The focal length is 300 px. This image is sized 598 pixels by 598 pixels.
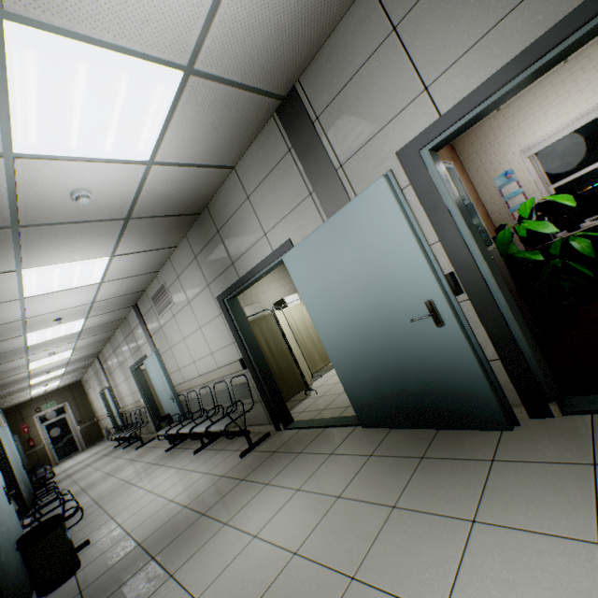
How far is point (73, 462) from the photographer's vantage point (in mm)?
12109

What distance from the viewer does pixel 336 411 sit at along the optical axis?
407cm

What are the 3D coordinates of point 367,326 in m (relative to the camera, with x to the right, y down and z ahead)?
(0.62, 0.25, 2.71)

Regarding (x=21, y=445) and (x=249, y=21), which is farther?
(x=21, y=445)

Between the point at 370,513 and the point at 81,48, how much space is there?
334cm

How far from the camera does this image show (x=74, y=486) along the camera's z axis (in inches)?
287

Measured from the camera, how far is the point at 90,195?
111 inches

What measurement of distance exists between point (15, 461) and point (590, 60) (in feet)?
45.5

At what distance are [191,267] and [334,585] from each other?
4314mm

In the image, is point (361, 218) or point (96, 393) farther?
point (96, 393)

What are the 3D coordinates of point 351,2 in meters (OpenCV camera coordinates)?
(0.39, -2.17, 2.19)

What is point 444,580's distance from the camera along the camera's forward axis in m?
1.37

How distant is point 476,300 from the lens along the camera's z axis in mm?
2186

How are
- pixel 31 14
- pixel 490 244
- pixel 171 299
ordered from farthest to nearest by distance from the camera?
pixel 171 299 > pixel 490 244 > pixel 31 14

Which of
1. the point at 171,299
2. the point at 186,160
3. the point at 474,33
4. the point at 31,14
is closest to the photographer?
the point at 31,14

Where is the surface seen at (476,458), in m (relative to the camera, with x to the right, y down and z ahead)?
(1.20, 1.08, 2.02)

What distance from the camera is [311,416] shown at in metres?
4.35

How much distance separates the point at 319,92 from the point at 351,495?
328 centimetres

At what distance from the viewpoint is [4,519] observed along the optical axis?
2973 mm

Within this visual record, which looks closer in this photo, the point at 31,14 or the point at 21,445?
the point at 31,14

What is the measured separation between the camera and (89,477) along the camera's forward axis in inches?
293

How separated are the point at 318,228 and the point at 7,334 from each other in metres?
6.02

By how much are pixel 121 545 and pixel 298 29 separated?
5035mm
